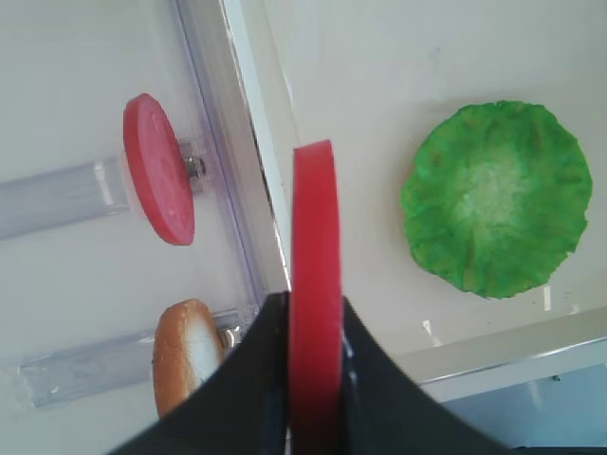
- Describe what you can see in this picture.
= A red and black gripper reaches over pretend burger pieces, including a green lettuce leaf, a red slice and a brown bun piece, on white surfaces with clear plastic parts.
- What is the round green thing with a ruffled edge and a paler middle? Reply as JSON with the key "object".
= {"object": "toy lettuce leaf"}
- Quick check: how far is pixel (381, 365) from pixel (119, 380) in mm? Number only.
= 282
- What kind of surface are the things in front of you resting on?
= A white surface with raised edges
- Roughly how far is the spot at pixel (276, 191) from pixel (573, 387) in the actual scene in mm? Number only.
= 511
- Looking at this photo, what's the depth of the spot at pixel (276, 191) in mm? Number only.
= 287
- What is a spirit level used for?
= It is used to check whether a surface is perfectly horizontal or vertical.
